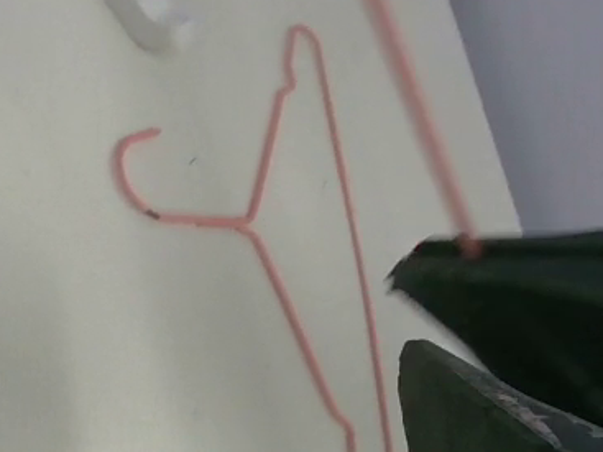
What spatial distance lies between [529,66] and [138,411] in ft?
2.352

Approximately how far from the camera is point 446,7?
90.2 cm

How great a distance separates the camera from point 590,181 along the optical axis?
0.849m

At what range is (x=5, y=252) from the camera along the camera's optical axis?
0.321 metres

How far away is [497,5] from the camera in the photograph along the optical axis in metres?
0.938

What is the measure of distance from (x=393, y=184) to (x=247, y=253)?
0.223 metres

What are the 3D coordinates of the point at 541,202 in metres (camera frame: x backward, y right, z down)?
(-0.882, 0.277, -0.025)

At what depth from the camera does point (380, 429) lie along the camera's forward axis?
0.500m

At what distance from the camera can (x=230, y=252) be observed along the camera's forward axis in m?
0.444

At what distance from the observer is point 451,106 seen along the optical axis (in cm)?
80.5

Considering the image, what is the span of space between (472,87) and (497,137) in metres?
0.082

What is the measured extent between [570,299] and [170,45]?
33.0cm

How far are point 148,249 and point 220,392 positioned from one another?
3.57 inches

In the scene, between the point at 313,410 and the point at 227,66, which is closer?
the point at 313,410

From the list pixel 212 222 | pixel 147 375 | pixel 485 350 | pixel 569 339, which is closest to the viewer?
pixel 569 339

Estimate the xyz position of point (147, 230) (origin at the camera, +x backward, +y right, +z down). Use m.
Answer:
(-0.395, -0.088, 0.003)

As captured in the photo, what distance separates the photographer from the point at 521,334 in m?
0.196

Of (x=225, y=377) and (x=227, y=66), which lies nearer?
(x=225, y=377)

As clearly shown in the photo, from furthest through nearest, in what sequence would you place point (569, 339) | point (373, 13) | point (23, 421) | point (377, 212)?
point (373, 13) > point (377, 212) > point (23, 421) > point (569, 339)

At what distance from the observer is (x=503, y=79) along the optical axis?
0.925 metres

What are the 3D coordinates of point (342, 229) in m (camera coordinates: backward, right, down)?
(-0.553, 0.029, 0.003)

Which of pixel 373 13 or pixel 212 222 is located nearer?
pixel 212 222

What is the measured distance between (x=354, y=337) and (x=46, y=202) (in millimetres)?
253
